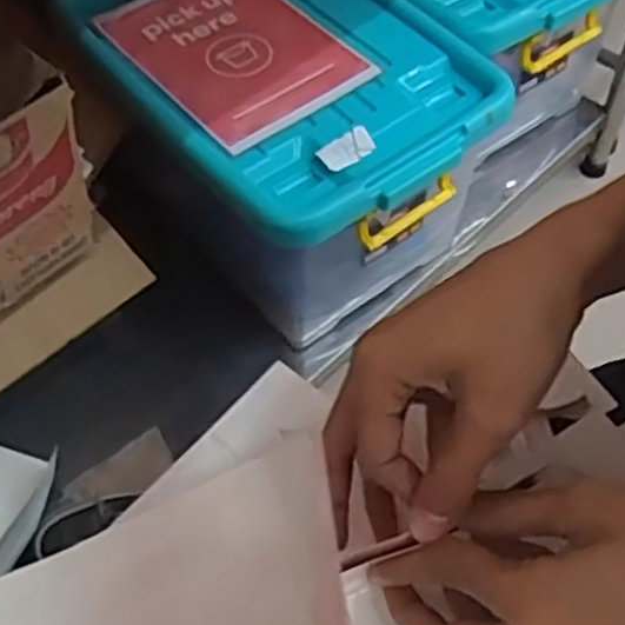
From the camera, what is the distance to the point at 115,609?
1.366 ft

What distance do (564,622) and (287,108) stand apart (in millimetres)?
723

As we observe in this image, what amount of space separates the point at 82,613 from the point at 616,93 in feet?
3.687

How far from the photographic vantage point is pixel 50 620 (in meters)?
0.412

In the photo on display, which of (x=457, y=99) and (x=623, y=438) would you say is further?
(x=457, y=99)

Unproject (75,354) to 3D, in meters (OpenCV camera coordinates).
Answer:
(-0.276, 0.049, 1.005)

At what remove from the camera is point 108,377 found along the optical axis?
40.08 inches

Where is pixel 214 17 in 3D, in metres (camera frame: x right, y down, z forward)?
(-0.118, -0.356, 1.021)

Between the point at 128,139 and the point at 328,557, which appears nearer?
the point at 328,557

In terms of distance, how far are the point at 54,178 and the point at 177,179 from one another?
22.9 centimetres

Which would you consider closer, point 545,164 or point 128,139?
point 128,139

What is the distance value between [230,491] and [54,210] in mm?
508

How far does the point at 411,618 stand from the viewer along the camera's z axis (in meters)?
0.355

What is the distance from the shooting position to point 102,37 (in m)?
1.008

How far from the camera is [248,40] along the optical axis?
0.989 meters

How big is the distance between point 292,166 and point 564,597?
2.157 ft

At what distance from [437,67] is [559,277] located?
70.2cm

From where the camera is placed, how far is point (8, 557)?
865 mm

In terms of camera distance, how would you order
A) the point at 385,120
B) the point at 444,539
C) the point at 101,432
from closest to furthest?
the point at 444,539 < the point at 385,120 < the point at 101,432

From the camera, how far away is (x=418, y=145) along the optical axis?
89.1 centimetres

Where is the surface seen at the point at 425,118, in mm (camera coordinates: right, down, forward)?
(123, -212, 928)

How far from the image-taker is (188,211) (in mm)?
1033

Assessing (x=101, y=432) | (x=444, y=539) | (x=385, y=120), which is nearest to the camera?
(x=444, y=539)
